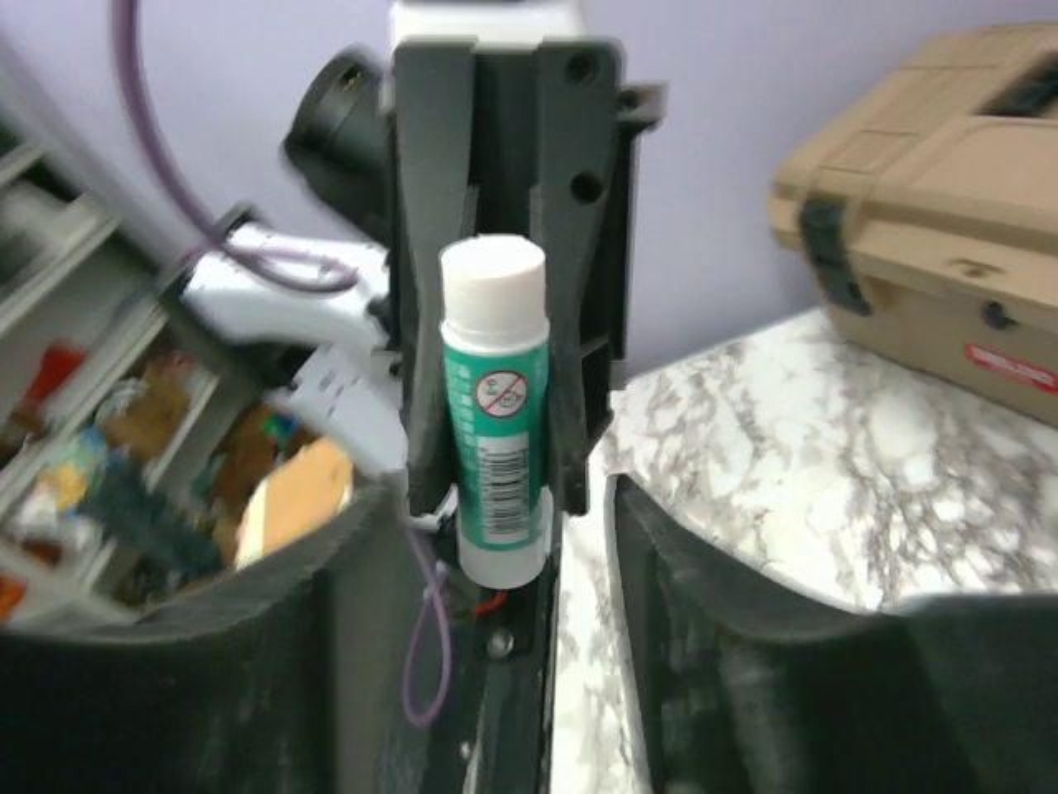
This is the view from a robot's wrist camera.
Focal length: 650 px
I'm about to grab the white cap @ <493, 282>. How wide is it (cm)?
About 1.7cm.
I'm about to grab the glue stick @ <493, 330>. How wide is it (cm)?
About 1.7cm.
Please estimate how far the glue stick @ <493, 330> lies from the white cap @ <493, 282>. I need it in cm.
Straight line: 0.9cm.
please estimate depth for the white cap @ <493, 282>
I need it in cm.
That's 10.3cm.
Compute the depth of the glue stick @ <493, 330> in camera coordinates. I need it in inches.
It's about 4.2in away.
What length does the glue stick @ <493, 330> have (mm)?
70mm, roughly.
